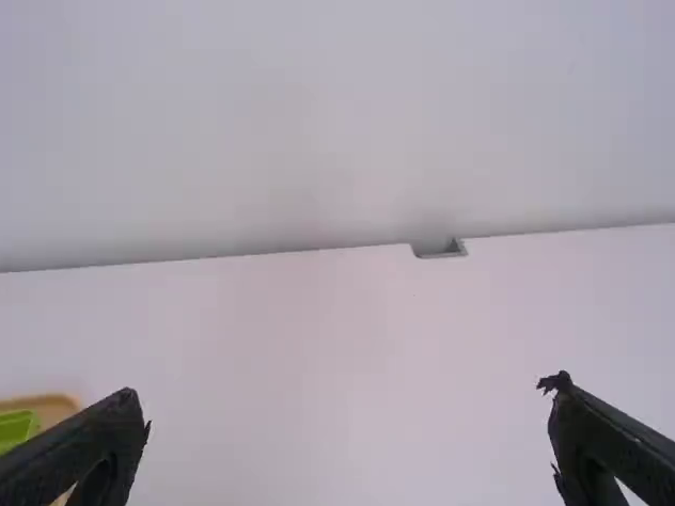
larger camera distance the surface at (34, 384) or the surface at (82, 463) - The surface at (34, 384)
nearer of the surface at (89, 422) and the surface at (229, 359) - The surface at (89, 422)
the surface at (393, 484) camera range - 30 cm
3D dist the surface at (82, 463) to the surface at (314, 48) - 38 cm
